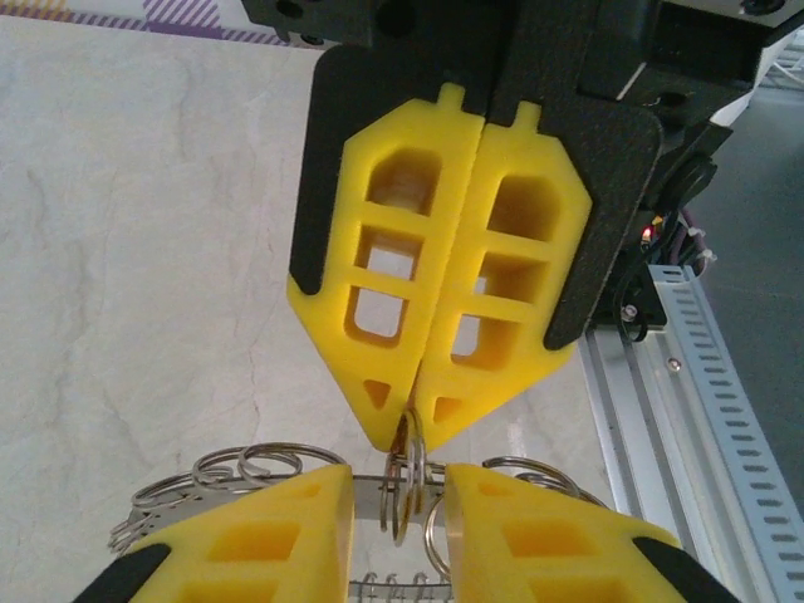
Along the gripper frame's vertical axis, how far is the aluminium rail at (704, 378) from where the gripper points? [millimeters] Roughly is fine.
148mm down
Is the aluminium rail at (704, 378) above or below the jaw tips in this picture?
Above
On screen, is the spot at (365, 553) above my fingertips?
No
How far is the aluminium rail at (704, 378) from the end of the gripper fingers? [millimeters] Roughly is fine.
About 377mm
